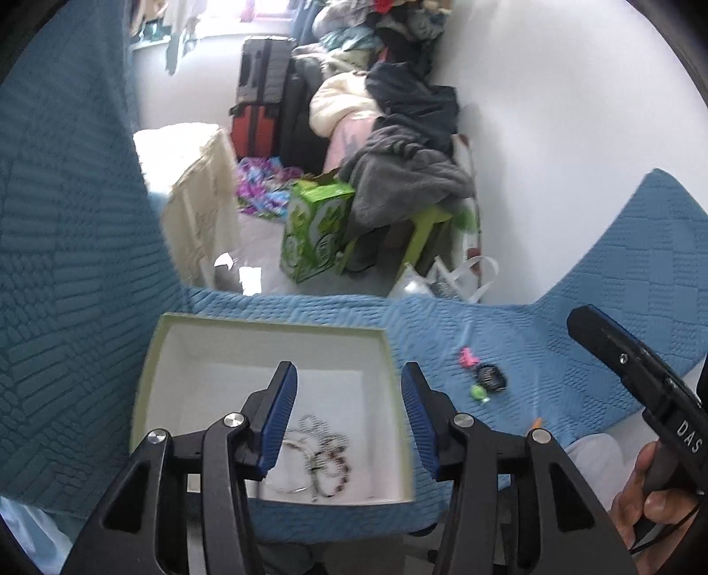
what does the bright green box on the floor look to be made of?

cardboard

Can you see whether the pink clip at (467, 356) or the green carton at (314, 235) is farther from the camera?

The green carton

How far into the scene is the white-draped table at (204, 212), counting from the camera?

53.3 centimeters

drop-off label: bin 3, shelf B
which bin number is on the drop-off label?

The drop-off label says bin 3.

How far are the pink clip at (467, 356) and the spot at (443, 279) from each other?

40.3 centimeters

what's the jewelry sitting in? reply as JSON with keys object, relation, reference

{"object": "jewelry", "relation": "in", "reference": "white tray"}

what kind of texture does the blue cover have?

quilted, stitched lines

